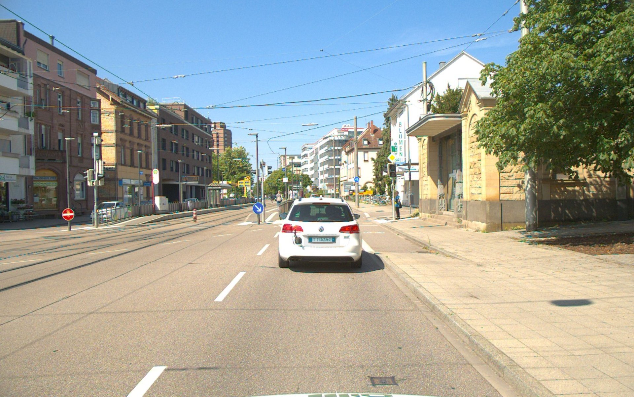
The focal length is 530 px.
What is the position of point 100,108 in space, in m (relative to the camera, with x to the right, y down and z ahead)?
(-23.35, -8.71, 56.05)

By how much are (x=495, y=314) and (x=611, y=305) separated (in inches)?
61.4

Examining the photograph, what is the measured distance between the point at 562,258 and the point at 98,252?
12.6 m

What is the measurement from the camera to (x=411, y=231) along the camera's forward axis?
20677 millimetres

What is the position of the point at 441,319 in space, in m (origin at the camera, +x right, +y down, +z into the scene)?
(1.51, 1.48, 6.70)

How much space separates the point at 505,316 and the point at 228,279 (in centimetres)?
507

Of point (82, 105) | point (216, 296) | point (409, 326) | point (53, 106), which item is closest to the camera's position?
point (409, 326)

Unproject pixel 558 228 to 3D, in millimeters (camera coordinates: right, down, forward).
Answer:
(7831, 1030, 17677)

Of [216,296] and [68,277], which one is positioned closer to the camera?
[216,296]

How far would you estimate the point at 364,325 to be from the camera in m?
6.34

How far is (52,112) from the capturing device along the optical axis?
46727mm

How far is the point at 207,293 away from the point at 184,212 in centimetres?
3764

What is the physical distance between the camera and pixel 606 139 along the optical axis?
11.6m

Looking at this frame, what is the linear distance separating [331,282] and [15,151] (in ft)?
130

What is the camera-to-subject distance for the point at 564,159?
15.1 meters

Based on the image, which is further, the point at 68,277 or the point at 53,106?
the point at 53,106

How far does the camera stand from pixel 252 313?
6828 millimetres

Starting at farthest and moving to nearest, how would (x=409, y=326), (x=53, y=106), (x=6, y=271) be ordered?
(x=53, y=106) → (x=6, y=271) → (x=409, y=326)

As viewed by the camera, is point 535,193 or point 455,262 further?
point 535,193

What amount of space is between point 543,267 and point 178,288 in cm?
671

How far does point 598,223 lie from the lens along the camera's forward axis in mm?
18208

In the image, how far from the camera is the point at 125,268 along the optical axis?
11860 millimetres

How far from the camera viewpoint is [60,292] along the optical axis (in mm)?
9108
